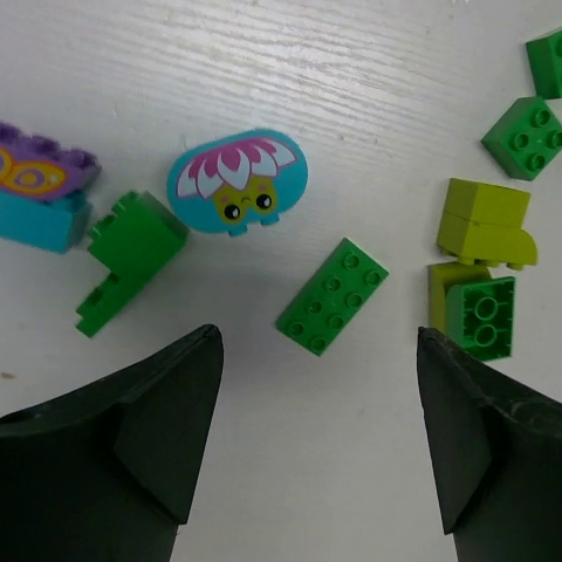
Operator: Project the centers of the teal brick near <21, 220> and the long green brick near <335, 295> onto the image's horizontal axis. Which end of the resulting interval, right or left, comes from the long green brick near <335, 295>?
(A) left
(B) right
Robot: B
Operator: To widen the gap between the long green brick near <335, 295> and the stepped green brick near <127, 260>, which way in the picture should the long green brick near <335, 295> be slid, left or right?
(A) right
(B) left
Robot: A
Operator: To widen the gap between the stepped green brick near <127, 260> and the teal brick near <21, 220> by nudging only the teal brick near <21, 220>, which side of the teal brick near <21, 220> do you touch, left or right, in the camera's view?
(A) left
(B) right
Robot: B
